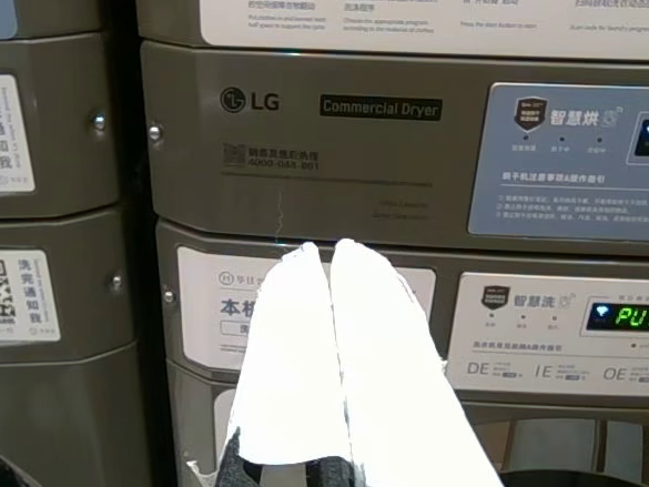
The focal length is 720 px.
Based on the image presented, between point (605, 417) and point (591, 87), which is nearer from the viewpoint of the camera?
point (591, 87)

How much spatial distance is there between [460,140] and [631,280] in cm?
16.5

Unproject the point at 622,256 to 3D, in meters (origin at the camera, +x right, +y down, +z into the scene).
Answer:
(0.205, 0.010, 0.517)

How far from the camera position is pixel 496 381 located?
562 millimetres

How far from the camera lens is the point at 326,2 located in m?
0.439

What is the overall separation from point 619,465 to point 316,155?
0.378m

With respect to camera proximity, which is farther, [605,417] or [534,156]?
[605,417]

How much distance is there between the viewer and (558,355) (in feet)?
1.807

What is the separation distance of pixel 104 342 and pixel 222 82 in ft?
0.848

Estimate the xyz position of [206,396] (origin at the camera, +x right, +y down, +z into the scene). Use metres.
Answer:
(-0.098, 0.127, 0.592)

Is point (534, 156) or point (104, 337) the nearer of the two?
point (534, 156)

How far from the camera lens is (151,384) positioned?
65.6 centimetres

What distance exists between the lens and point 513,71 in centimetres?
45.3

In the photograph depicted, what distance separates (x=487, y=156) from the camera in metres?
0.477

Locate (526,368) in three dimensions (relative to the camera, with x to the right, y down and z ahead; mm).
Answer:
(152, 95, 556)

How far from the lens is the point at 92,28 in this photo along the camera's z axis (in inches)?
19.47

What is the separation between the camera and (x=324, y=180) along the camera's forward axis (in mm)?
491

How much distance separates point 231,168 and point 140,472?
35.5cm

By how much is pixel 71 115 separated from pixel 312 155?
0.175m

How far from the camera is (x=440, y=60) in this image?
0.452 meters

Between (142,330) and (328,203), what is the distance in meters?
0.231
